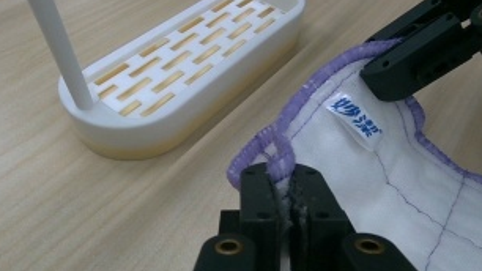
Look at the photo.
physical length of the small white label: 25 mm
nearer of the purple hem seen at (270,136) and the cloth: the purple hem
